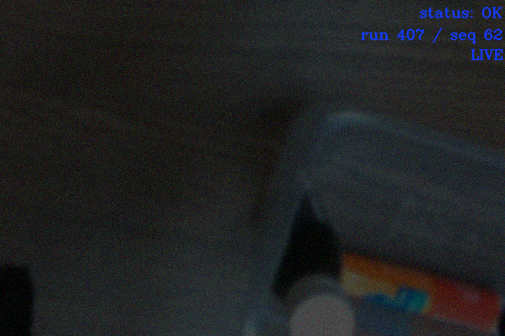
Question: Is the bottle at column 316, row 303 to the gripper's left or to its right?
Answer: right

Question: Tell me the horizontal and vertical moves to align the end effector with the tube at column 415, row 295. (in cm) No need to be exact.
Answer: 10 cm right and 17 cm down

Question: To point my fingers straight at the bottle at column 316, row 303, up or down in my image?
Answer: down

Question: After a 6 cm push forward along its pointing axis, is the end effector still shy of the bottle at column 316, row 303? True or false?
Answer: true

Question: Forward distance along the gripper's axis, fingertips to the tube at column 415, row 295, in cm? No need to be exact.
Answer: 16 cm

